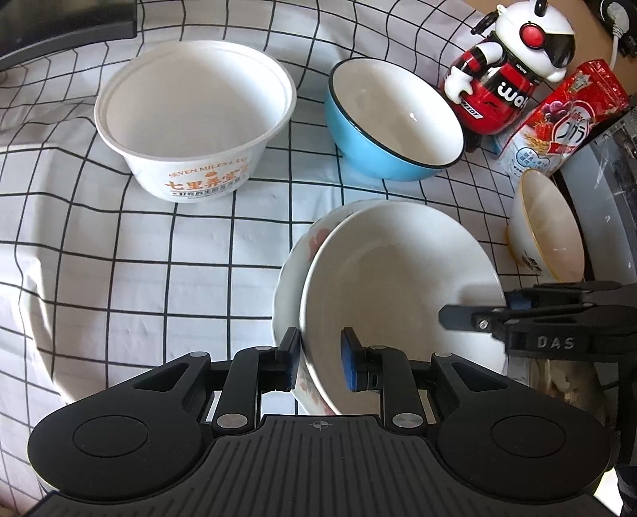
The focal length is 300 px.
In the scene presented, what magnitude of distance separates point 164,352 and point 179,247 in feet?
0.266

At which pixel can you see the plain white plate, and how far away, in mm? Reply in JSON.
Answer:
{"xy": [398, 295], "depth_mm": 201}

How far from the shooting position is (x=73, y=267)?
6.72 inches

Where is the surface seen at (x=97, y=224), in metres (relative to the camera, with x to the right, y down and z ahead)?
(-0.179, -0.030, 0.189)

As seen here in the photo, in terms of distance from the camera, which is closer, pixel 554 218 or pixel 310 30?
pixel 310 30

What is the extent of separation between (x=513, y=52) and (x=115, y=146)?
360 millimetres

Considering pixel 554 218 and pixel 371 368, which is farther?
pixel 554 218

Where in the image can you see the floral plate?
(293,269)

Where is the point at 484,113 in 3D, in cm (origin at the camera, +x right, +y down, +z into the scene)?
(18.9, -17.0, 27.2)

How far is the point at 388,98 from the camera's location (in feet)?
0.890

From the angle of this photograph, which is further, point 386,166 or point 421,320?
point 386,166

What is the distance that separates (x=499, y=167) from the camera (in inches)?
14.95

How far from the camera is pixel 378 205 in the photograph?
0.171 meters

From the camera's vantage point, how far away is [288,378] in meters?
0.096

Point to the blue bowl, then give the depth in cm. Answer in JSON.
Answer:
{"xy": [392, 123], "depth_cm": 28.1}

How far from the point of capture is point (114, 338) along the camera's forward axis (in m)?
0.177

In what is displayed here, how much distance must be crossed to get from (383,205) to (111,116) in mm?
202

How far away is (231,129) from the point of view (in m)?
0.258

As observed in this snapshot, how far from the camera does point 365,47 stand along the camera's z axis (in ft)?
0.899

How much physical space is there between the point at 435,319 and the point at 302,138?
21.1 centimetres
